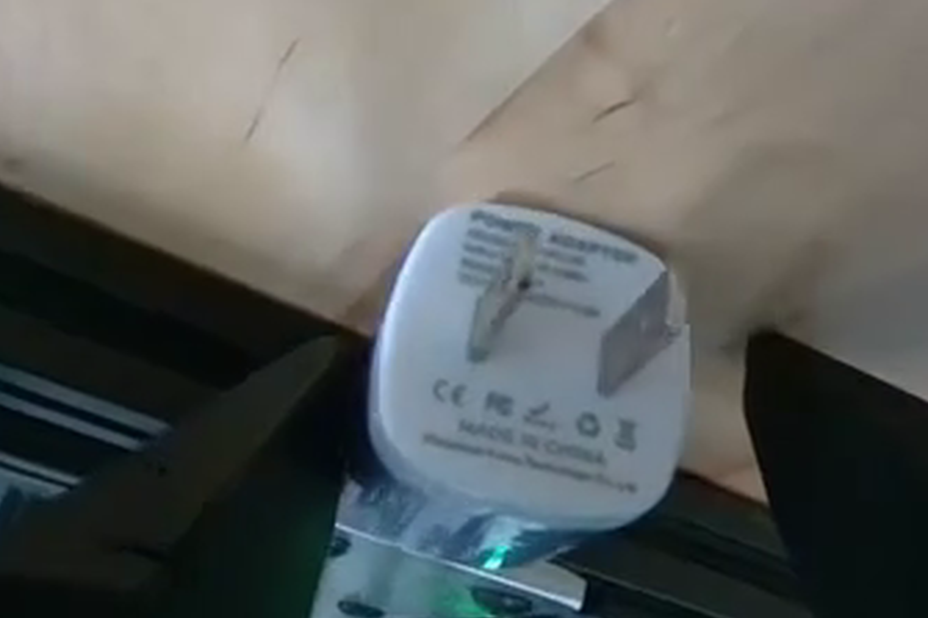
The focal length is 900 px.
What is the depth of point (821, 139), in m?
0.072
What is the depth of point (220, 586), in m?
0.066
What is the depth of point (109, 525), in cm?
6.1
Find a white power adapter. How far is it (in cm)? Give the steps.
Pixel: (533, 342)
Edges: (375, 360), (684, 425)
Span in the image = sqrt((684 - 375)^2 + (425 - 360)^2) = 316 px
Real span: about 3.0 cm
Distance from the camera = focal length * real span / span in the image = 900 * 3.0 / 316 = 8.5 cm
